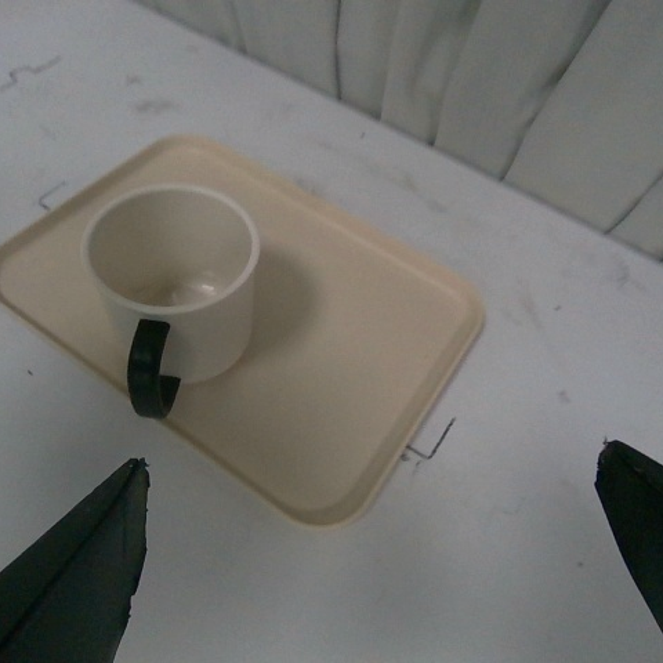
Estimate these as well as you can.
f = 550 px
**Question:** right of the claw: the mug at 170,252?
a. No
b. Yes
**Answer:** a. No

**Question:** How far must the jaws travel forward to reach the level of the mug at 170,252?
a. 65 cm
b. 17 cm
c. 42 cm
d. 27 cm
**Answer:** d. 27 cm

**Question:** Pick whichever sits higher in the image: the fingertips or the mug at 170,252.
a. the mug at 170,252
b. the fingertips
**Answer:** a. the mug at 170,252

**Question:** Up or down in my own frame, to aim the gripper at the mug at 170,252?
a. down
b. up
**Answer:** a. down

